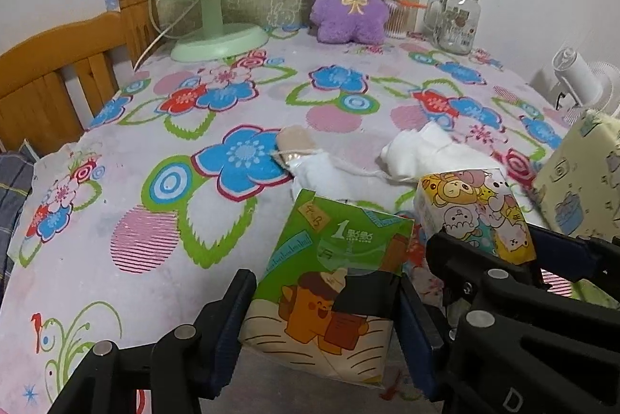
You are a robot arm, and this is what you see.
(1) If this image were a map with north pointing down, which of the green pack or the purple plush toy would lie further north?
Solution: the green pack
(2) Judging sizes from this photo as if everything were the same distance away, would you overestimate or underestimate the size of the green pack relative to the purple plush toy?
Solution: overestimate
